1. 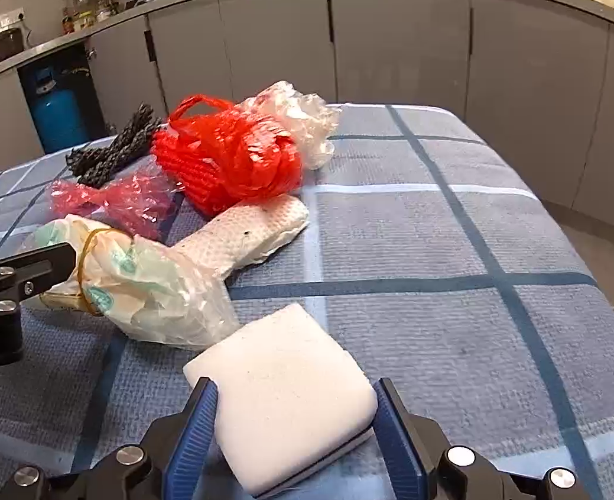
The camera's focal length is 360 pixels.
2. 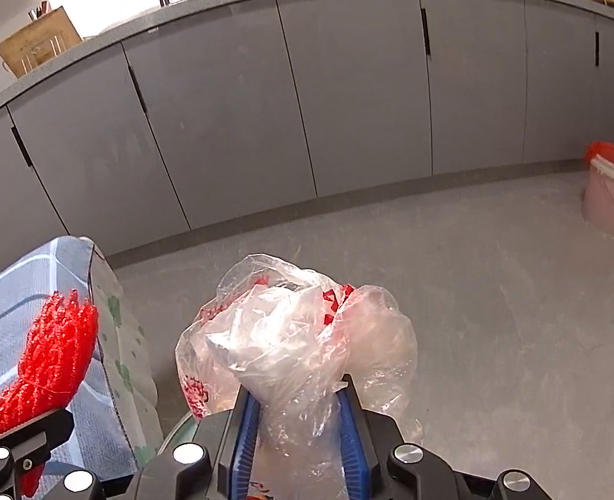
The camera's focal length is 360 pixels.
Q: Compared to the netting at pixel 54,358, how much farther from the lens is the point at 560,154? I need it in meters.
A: 1.05 m.
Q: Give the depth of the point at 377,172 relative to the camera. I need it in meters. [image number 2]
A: 1.15 m.
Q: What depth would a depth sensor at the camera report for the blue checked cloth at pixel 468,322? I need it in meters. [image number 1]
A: 0.16 m.
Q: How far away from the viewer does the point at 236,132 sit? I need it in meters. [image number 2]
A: 1.00 m.
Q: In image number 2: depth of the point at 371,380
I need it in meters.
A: 0.11 m.
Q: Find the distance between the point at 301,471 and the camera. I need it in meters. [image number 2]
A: 0.10 m.
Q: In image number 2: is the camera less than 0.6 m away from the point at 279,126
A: No.
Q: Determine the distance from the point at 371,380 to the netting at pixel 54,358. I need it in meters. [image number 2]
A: 0.14 m.
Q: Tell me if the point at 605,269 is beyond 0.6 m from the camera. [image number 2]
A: Yes.
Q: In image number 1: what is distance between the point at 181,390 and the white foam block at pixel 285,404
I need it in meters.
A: 0.06 m.
